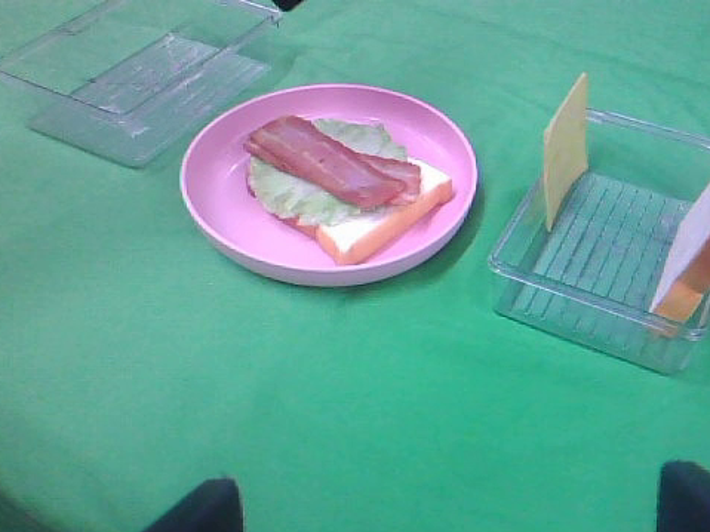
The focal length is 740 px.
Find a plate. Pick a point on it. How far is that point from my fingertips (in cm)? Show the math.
Where the fingertips would meet: pixel (442, 521), depth ≈ 12.0 cm
Plate: pixel (254, 237), depth ≈ 50.5 cm
Forward = object depth - fingertip depth = 50.5 - 12.0 = 38.5 cm
Right of the fingertips ≈ -12.7 cm
Down from the fingertips ≈ -9.3 cm
Distance = √(forward² + right² + down²) = √(38.5² + (-12.7)² + (-9.3)²) = 41.6 cm
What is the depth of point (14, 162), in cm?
55.4
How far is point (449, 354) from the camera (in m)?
0.45
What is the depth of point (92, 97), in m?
0.61
